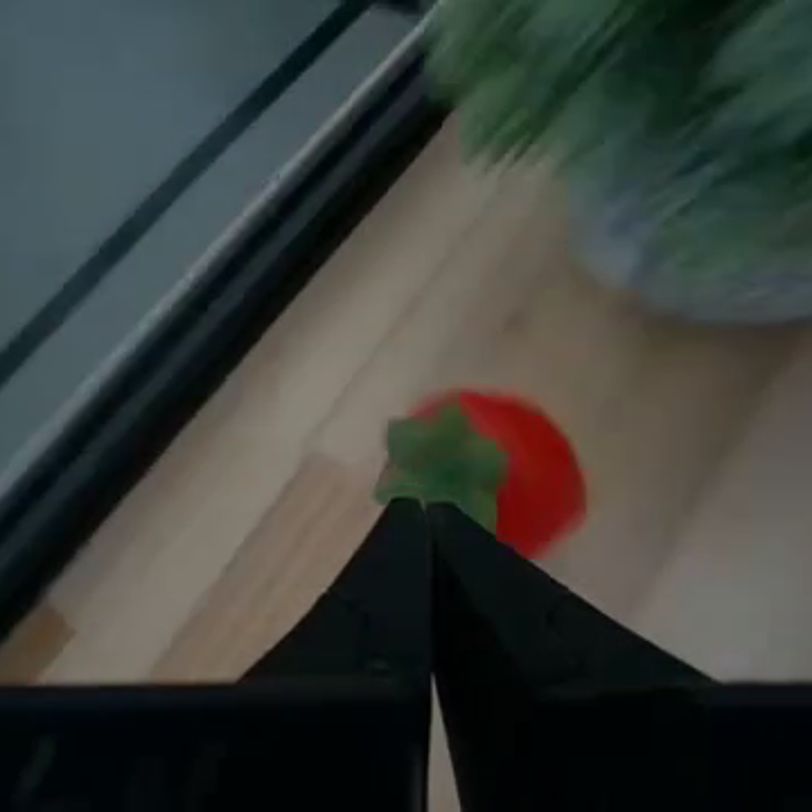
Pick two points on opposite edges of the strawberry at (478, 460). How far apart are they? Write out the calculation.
True span: about 4.2 cm
Edges: (388, 426), (584, 501)
Apparent span = sqrt((584 - 388)^2 + (501 - 426)^2) = 210 px
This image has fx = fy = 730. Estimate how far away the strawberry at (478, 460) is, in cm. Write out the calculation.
Depth = focal length * true span / apparent span = 730 * 4.2 / 210 = 14.6 cm
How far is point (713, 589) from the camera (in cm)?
16.5
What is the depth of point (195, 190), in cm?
154.4
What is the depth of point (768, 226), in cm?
11.5
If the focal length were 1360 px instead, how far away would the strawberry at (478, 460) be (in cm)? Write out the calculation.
Depth = focal length * true span / apparent span = 1360 * 4.2 / 210 = 27.2 cm
